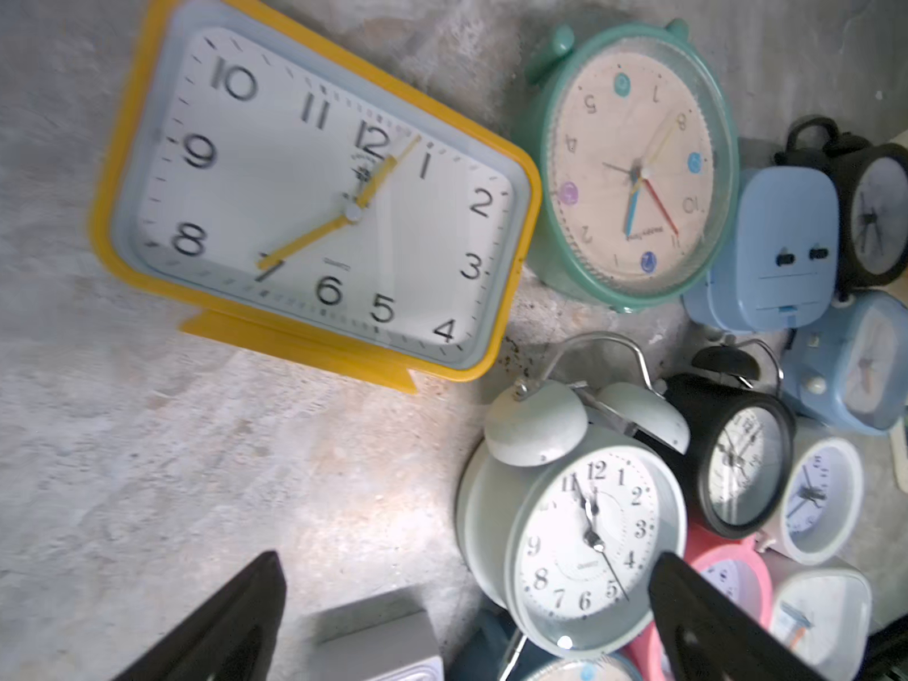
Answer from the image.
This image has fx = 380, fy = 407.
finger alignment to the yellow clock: 6.1 centimeters left and 6.9 centimeters up
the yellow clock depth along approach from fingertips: 9.6 centimeters
